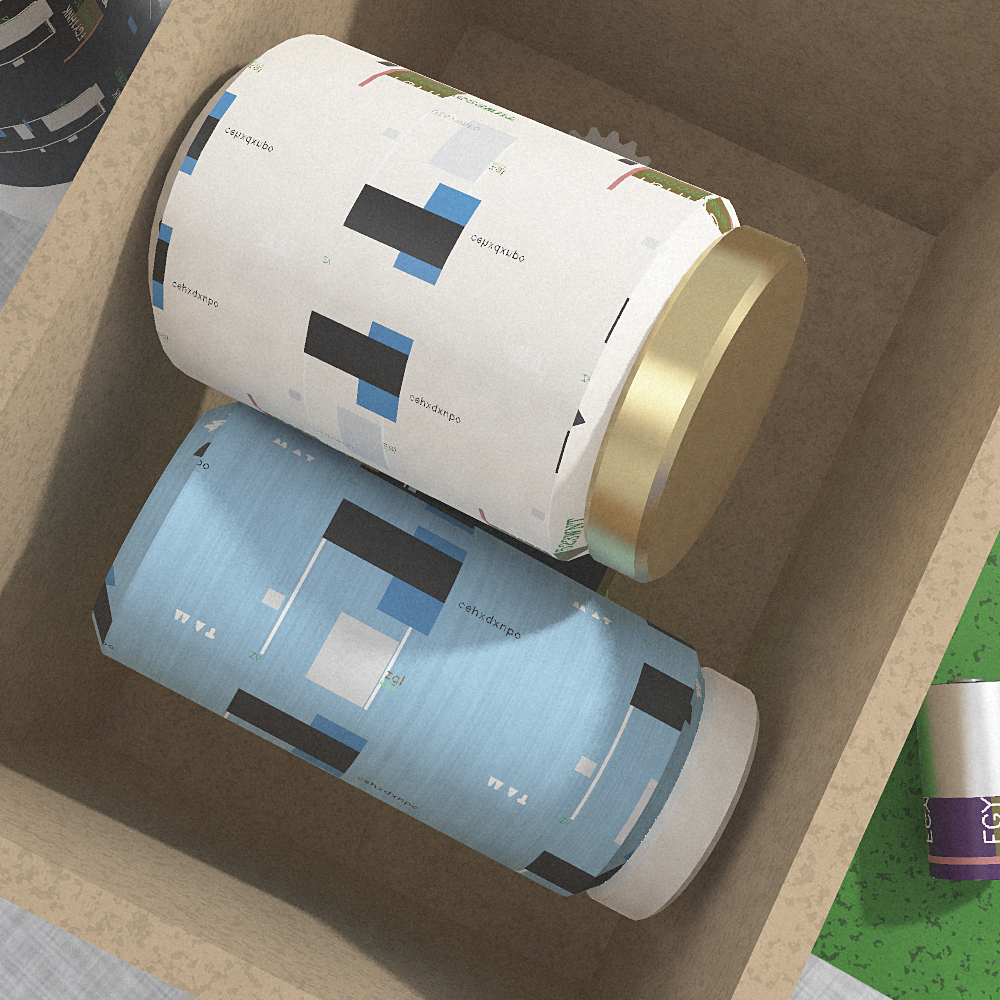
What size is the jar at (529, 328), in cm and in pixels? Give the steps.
True size: about 14.3 cm
Opposite edges: (170, 169), (757, 430)
Size in pixels = sqrt((757 - 170)^2 + (430 - 169)^2) = 642 px
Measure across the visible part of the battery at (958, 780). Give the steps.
True size: about 6.2 cm
Opposite edges: (958, 679), (958, 879)
Size in pixels = 879 - 679 = 200 px
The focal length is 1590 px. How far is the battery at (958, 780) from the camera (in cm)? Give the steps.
Distance from the camera = focal length * true size / size in pixels = 1590 * 6.2 / 200 = 49.3 cm
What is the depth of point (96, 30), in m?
0.45
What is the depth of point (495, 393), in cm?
31.2
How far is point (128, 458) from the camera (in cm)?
41.4
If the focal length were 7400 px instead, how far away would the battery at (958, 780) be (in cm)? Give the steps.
Distance from the camera = focal length * true size / size in pixels = 7400 * 6.2 / 200 = 229.4 cm
